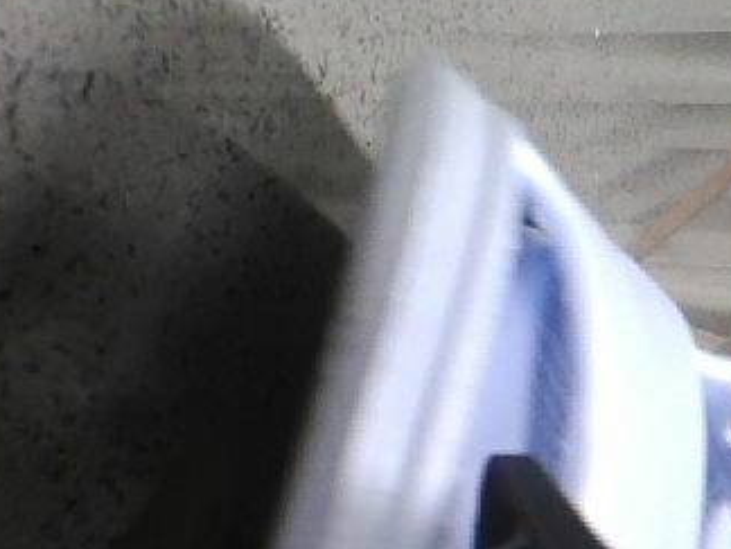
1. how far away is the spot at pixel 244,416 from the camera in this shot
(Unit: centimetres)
18.9 cm
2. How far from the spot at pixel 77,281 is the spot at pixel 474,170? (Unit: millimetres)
58 mm
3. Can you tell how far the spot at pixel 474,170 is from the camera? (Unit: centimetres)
11.7 cm
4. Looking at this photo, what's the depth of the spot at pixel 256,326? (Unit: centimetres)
18.9 cm
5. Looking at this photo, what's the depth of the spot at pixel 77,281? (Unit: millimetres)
146 mm
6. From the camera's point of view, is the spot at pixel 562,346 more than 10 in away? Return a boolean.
False
